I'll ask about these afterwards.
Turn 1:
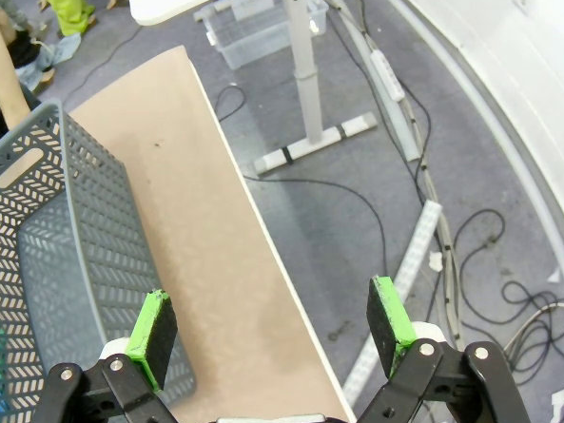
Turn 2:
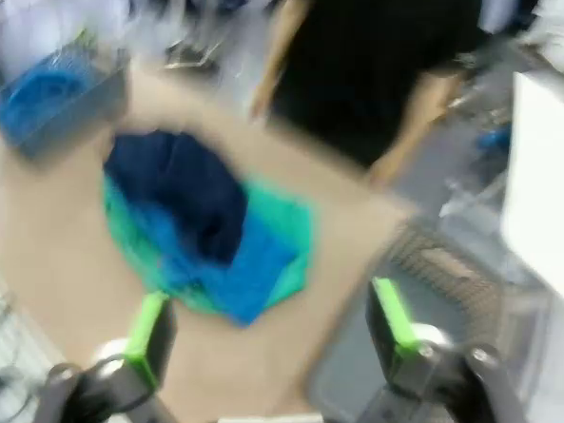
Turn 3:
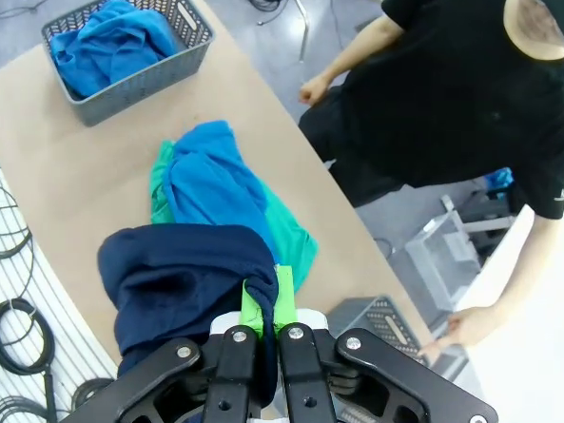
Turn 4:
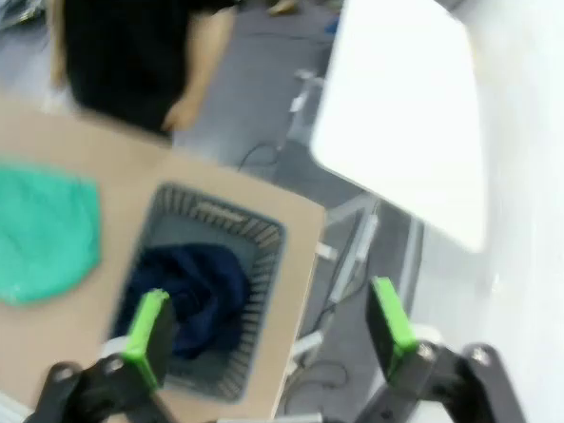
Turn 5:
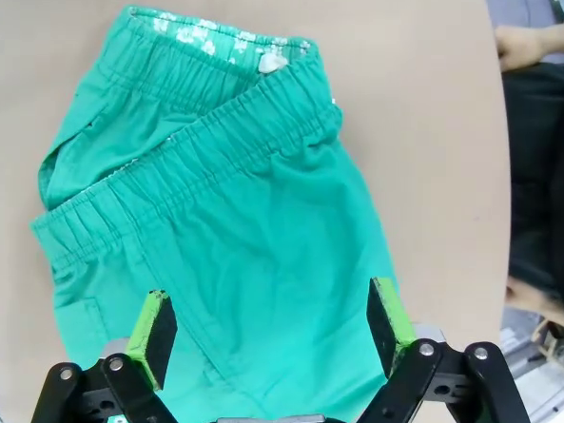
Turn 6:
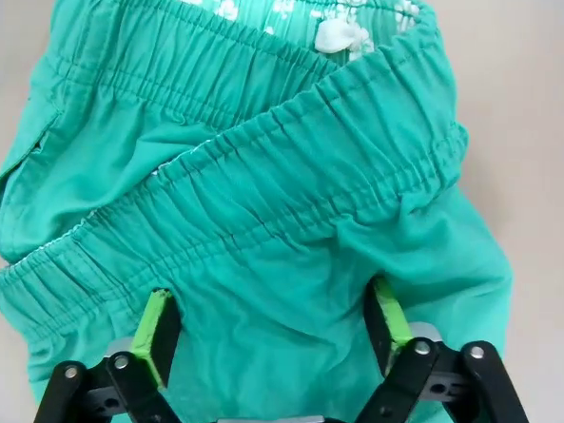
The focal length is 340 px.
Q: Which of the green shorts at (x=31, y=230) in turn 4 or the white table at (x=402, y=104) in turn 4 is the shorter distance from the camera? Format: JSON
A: {"result": "green shorts"}
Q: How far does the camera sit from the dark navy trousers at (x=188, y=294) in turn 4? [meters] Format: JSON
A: {"result_m": 0.461}
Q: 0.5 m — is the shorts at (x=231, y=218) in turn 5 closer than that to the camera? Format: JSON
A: {"result": true}
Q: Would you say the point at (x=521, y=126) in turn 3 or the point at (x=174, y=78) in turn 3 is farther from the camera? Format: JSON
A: {"result": "point at (x=174, y=78) in turn 3"}
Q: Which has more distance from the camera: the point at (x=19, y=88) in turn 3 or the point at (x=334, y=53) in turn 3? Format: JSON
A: {"result": "point at (x=334, y=53) in turn 3"}
